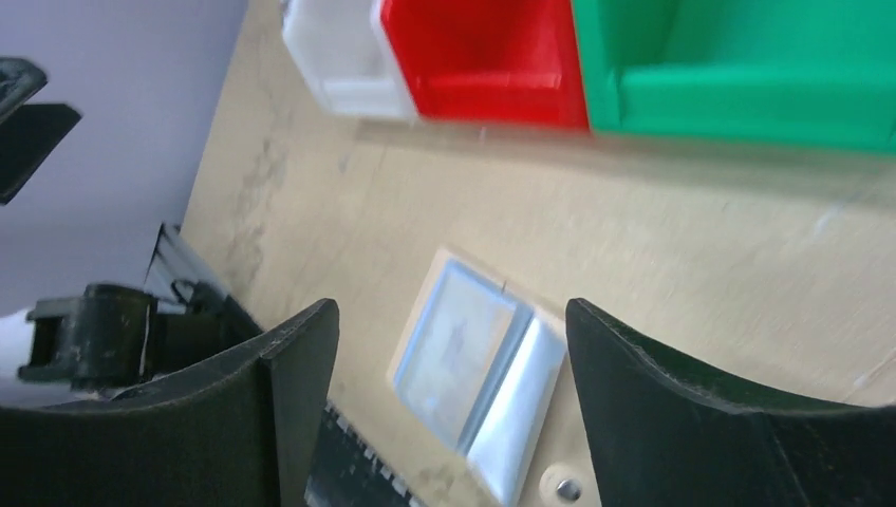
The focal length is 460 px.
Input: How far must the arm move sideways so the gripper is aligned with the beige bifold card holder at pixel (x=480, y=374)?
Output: 1.5 centimetres to the right.
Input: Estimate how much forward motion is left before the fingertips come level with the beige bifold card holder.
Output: Roughly 3.1 centimetres.
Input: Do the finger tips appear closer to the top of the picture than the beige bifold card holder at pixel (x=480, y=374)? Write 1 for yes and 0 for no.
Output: 1.
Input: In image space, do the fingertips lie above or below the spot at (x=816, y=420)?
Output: Above.
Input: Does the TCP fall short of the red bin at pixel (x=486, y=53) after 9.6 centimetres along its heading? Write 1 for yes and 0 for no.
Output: 1
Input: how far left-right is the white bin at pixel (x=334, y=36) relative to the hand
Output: 8.9 centimetres to the left.
